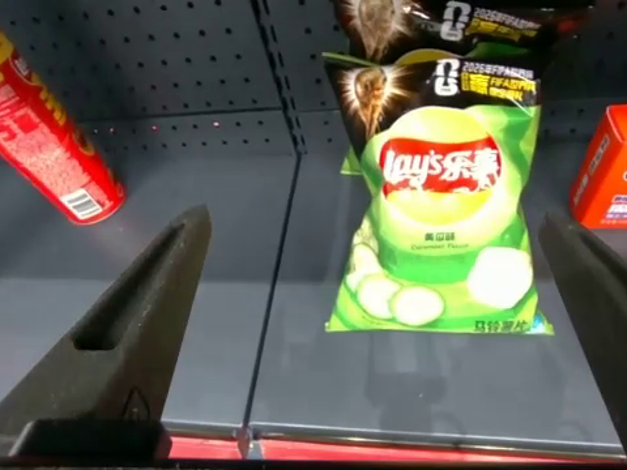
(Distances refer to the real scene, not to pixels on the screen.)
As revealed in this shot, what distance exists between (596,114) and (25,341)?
1.872ft

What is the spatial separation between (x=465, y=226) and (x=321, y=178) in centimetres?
21.2

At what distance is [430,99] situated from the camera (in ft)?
0.870

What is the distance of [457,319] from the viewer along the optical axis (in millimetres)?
298

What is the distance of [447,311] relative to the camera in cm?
29.6

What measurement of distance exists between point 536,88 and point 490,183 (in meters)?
0.072

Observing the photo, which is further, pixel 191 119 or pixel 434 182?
pixel 191 119

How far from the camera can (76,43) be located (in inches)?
16.25

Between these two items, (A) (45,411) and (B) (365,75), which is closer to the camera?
(A) (45,411)

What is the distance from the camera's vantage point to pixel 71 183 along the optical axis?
434 millimetres

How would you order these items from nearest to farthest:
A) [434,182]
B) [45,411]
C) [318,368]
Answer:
[45,411]
[434,182]
[318,368]

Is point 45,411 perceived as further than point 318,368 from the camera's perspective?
No

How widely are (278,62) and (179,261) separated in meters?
0.339

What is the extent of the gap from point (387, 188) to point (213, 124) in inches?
10.29

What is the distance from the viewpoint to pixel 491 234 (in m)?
0.265

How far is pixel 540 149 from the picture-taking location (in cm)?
42.5

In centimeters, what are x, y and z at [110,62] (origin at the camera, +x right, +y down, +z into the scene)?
(-19.3, -16.5, 42.3)

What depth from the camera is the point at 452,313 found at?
29.6cm

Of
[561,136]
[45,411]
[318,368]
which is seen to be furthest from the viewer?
[561,136]

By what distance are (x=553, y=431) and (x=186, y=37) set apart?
0.429 m

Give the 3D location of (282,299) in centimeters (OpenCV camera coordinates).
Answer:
(-2.6, 5.7, 37.8)

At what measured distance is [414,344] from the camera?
33.1cm

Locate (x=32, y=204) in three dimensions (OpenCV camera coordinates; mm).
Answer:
(-321, -35, 515)
